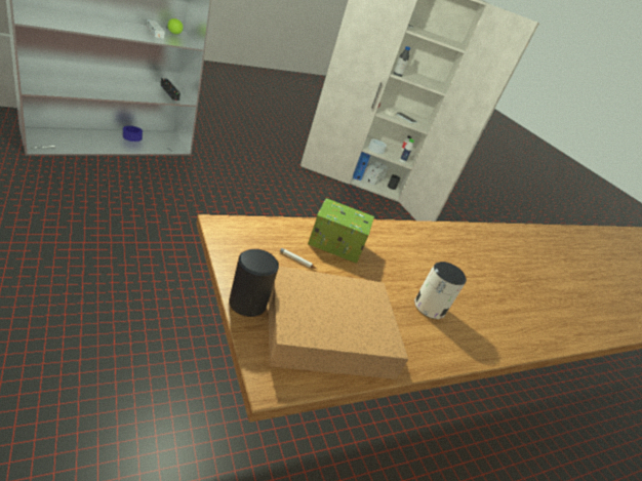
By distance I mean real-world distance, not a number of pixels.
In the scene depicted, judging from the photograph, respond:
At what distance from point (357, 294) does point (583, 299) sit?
2.447 ft

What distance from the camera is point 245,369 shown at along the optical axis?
0.722 metres

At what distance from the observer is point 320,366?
754 millimetres

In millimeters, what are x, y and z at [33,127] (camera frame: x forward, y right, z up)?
(2337, -1529, 597)

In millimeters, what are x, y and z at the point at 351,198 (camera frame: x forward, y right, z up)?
(2746, 189, 258)

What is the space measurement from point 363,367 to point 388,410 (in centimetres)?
87.4

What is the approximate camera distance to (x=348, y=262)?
3.442ft

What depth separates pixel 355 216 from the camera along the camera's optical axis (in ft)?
3.463

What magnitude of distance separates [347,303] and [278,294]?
0.439 ft

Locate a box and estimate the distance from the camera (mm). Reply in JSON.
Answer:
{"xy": [340, 230], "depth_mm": 1017}

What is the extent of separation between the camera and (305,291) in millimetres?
830

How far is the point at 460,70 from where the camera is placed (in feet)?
7.901

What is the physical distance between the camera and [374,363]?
76.4 cm

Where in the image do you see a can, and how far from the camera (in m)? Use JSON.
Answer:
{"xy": [253, 282], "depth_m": 0.764}

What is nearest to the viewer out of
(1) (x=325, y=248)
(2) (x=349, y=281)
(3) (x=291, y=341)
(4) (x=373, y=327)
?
(3) (x=291, y=341)

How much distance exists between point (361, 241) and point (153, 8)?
2.007 m

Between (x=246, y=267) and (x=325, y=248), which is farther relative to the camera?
(x=325, y=248)

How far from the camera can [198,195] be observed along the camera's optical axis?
2.286 m
